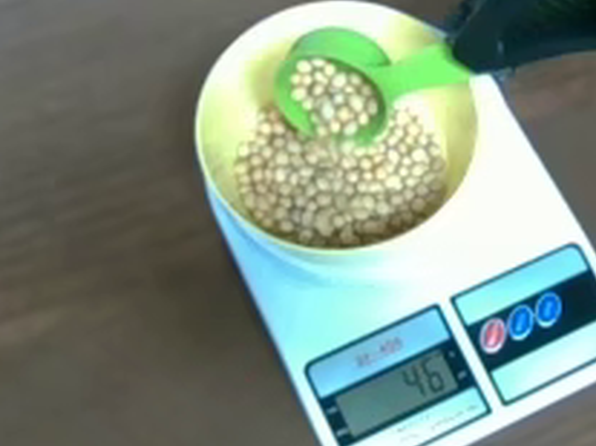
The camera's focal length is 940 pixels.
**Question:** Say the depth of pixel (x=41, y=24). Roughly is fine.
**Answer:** 0.53 metres.

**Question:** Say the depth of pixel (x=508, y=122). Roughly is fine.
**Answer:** 0.46 metres.

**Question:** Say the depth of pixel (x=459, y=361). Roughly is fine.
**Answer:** 0.41 metres.

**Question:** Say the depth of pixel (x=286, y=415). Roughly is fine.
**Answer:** 0.42 metres.

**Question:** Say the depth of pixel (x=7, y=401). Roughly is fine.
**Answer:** 0.44 metres.

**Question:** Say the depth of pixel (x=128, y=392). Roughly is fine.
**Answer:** 0.44 metres.

